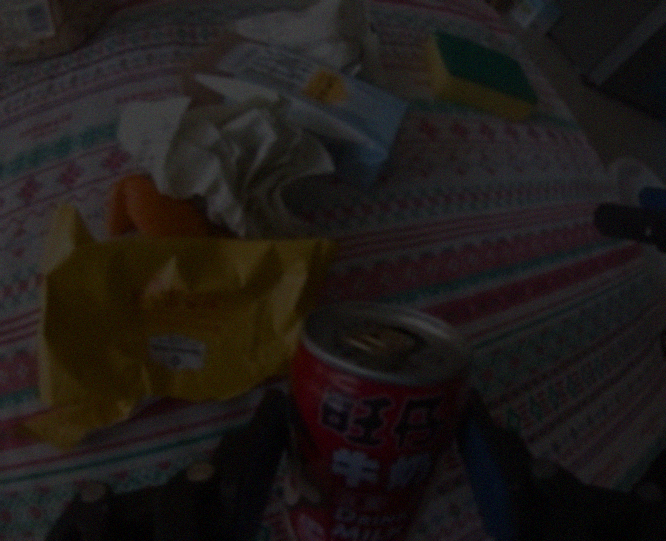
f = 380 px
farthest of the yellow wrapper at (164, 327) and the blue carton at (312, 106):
the blue carton
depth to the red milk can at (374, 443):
8 centimeters
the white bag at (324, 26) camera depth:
20 centimeters
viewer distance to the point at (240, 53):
18 centimeters
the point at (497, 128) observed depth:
27 centimeters
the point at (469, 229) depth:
22 centimeters
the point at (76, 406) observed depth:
12 centimeters
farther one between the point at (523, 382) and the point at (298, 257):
the point at (523, 382)
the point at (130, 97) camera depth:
19 centimeters
